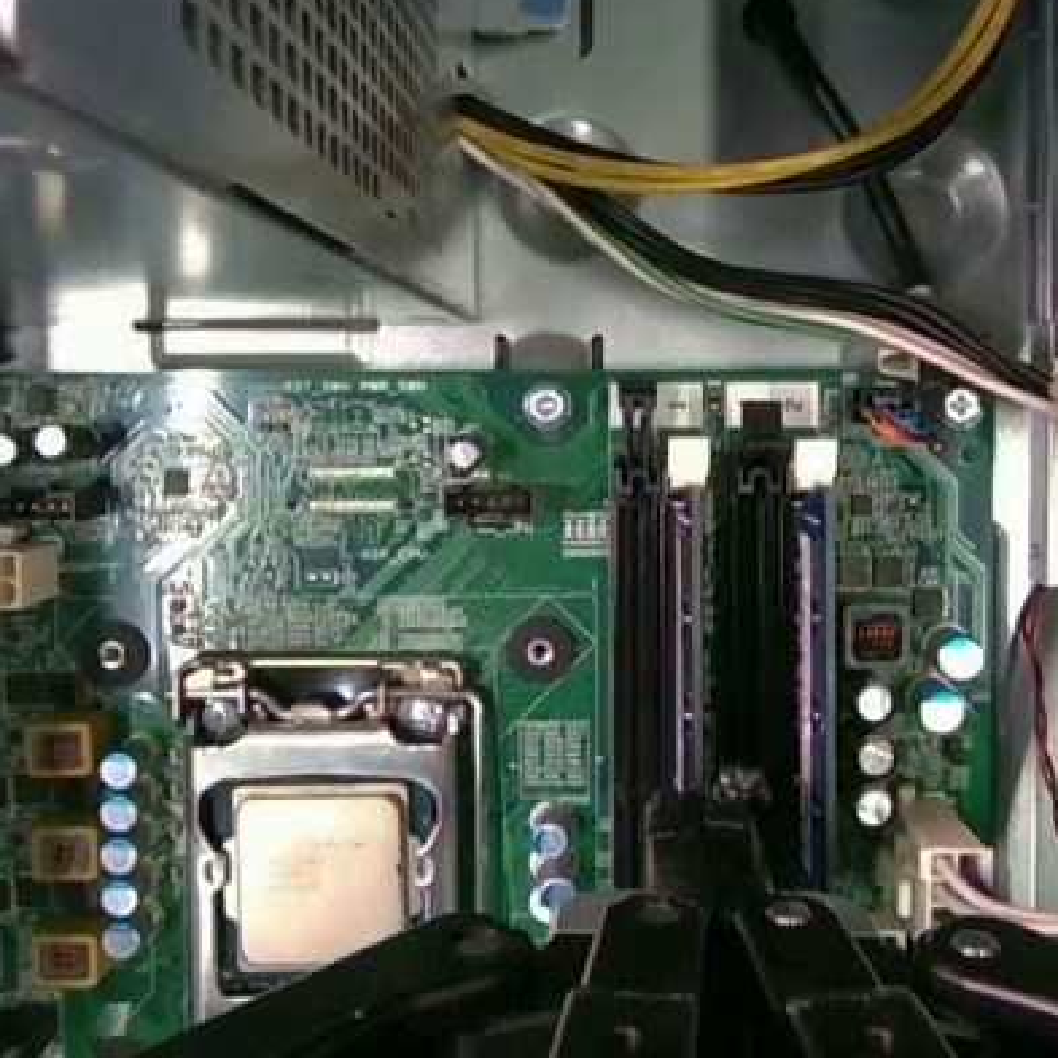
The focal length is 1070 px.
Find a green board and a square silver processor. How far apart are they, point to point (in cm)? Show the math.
Green board: at (278, 518), depth ≈ 18.7 cm
Square silver processor: at (316, 895), depth ≈ 18.3 cm
Difference in the image plane ≈ 6.5 cm
Depth difference = 18.7 - 18.3 = 0.4 cm
Distance = √(difference in the image plane² + depth difference²) = √(6.5² + 0.4²) = 6.5 cm
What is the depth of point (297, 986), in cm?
9.4
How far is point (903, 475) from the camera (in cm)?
18.7
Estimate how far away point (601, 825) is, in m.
0.19
